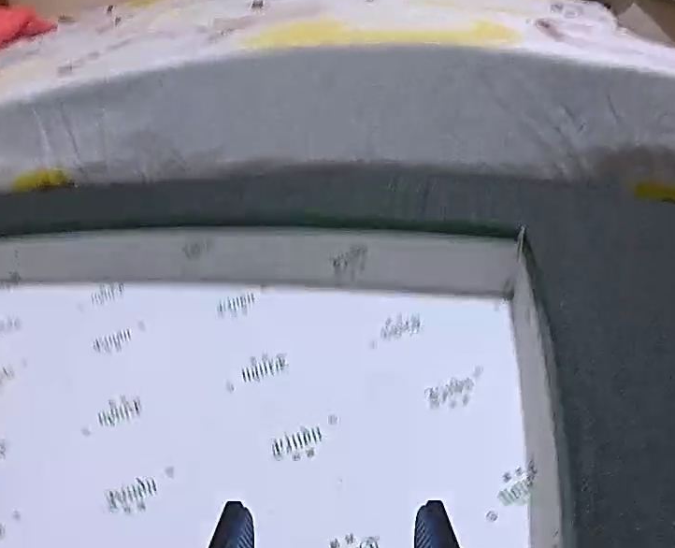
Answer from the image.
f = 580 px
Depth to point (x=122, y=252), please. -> Relative to the camera, point (x=122, y=252) sits at a depth of 11 inches.
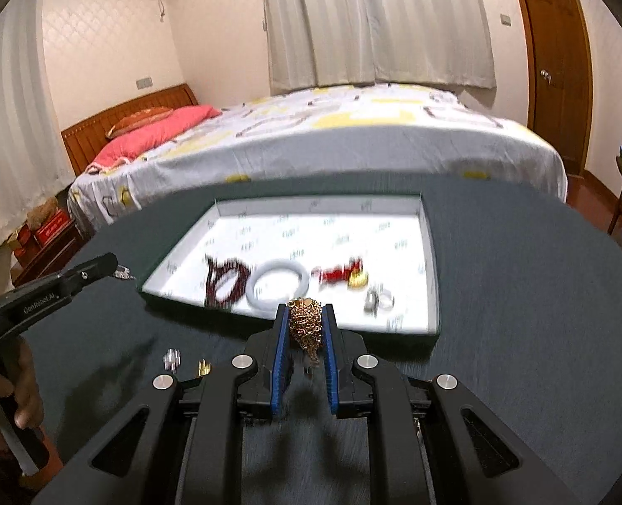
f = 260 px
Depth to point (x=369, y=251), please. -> Relative to the camera, point (x=369, y=251) sits at a depth of 12 inches.
